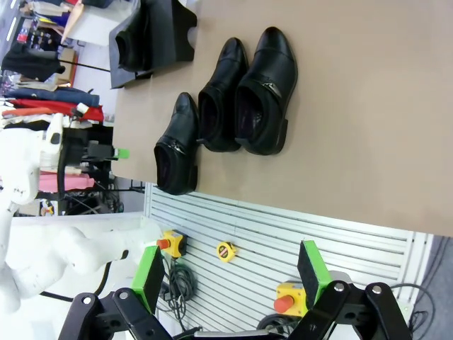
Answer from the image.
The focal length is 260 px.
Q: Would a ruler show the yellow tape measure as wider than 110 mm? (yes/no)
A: No.
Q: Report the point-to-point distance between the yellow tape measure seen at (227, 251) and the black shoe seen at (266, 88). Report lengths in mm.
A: 496 mm.
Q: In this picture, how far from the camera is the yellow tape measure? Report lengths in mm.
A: 746 mm.
